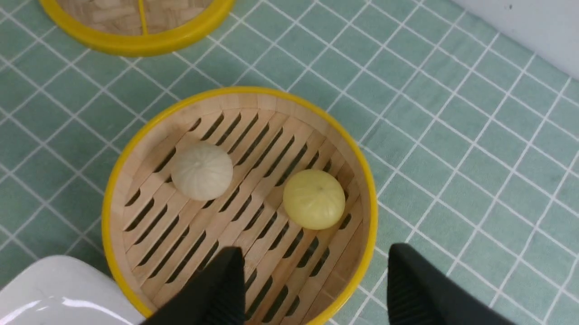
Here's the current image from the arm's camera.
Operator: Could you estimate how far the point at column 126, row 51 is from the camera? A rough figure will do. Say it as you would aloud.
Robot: forty-three centimetres
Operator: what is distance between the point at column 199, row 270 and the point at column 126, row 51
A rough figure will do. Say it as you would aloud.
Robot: twenty-five centimetres
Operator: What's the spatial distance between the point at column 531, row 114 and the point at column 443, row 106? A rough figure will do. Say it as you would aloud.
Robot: ten centimetres
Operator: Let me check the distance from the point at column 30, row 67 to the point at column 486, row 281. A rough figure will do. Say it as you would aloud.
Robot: fifty-one centimetres
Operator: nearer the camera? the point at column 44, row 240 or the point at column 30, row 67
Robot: the point at column 44, row 240
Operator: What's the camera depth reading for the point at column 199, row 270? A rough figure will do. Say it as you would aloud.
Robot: thirty-six centimetres
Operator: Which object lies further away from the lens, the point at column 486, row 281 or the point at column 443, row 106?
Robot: the point at column 443, row 106
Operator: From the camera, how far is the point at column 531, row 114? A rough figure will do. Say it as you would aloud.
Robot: forty-five centimetres
